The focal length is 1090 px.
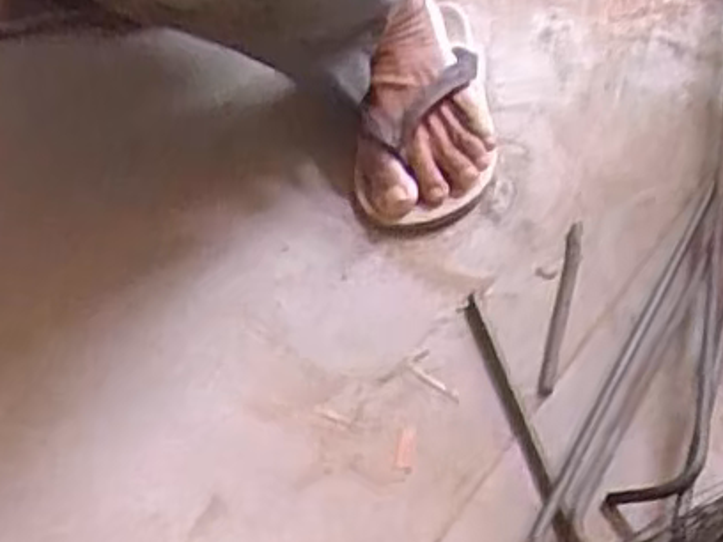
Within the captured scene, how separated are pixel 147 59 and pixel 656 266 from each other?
0.396m

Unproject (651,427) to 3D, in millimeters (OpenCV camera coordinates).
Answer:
(165, 89, 615)

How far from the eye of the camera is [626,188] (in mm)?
758

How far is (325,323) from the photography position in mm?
685

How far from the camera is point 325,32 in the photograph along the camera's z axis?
598 mm

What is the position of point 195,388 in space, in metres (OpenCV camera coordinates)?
(-0.099, 0.070, 0.658)

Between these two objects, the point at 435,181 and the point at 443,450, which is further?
the point at 435,181

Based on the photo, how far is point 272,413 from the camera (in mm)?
643

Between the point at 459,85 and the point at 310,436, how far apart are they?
27.3cm

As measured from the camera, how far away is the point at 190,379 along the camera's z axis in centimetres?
66.5

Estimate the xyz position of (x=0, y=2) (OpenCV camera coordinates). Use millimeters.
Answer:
(-279, -208, 851)

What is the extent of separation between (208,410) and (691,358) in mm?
289

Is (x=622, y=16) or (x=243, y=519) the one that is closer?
(x=243, y=519)

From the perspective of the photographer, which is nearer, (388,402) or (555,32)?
(388,402)

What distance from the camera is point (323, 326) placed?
685 mm

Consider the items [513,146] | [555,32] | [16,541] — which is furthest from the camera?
[555,32]

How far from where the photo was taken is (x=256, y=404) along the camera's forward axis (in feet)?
2.125

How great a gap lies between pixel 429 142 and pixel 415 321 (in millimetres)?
134

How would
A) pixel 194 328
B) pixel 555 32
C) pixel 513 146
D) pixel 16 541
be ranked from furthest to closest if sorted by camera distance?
pixel 555 32 → pixel 513 146 → pixel 194 328 → pixel 16 541

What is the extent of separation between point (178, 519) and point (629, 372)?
27.1cm

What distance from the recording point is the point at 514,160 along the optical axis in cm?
77.3

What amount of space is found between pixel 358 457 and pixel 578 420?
0.127 metres

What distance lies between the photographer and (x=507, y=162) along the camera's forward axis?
0.765 metres
